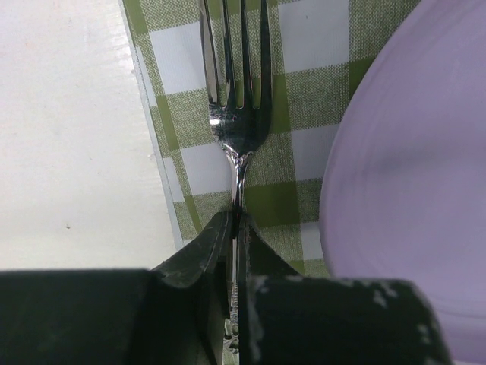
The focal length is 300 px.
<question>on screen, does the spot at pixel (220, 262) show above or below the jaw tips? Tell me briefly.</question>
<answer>In the camera image, the spot at pixel (220, 262) is below the jaw tips.</answer>
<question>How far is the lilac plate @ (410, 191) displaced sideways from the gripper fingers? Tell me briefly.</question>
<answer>Measured left/right from the fingertips, the lilac plate @ (410, 191) sits 0.079 metres to the right.</answer>
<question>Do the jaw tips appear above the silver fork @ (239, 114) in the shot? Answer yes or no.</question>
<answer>No.</answer>
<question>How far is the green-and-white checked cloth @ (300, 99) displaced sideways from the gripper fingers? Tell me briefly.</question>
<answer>Measured left/right from the fingertips, the green-and-white checked cloth @ (300, 99) sits 0.027 metres to the right.</answer>
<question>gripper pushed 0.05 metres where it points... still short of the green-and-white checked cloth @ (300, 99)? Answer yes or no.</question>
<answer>no</answer>
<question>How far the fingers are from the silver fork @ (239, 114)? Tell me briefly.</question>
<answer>Measured from the fingertips, the silver fork @ (239, 114) is 0.053 metres away.</answer>
